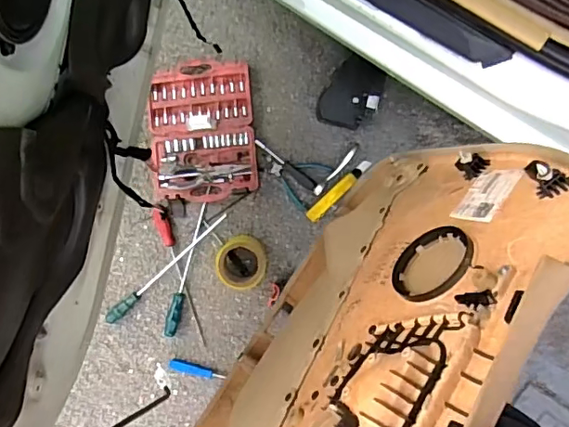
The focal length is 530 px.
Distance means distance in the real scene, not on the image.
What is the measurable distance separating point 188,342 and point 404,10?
86.0 cm

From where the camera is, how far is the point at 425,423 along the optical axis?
1.649ft

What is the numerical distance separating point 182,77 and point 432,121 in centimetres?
57.0

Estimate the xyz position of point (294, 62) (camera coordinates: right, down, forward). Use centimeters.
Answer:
(2.3, -34.0, 120.6)

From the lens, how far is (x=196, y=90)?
1219mm

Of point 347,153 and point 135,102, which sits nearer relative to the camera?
point 135,102

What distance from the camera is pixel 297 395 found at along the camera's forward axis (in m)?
0.695

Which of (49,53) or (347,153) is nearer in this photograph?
(49,53)

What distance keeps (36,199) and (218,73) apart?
27.19 inches

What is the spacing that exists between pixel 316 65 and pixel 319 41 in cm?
5.4

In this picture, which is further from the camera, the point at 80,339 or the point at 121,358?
the point at 121,358

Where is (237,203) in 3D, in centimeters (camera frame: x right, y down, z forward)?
(-10.9, -2.2, 123.0)

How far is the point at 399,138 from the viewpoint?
1189mm

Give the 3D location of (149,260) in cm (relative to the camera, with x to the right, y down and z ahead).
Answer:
(-32.0, 11.1, 127.2)

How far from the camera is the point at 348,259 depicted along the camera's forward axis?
32.73 inches

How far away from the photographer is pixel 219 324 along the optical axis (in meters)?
1.265

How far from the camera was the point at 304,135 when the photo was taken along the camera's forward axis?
3.974ft

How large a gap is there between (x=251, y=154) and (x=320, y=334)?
1.843ft

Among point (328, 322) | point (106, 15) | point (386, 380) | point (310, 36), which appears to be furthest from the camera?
point (310, 36)

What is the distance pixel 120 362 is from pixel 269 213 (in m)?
0.510

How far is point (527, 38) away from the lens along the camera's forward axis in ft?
2.605

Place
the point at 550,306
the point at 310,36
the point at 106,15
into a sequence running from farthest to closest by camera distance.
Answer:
the point at 310,36 > the point at 106,15 > the point at 550,306

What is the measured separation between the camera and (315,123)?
120.5 centimetres
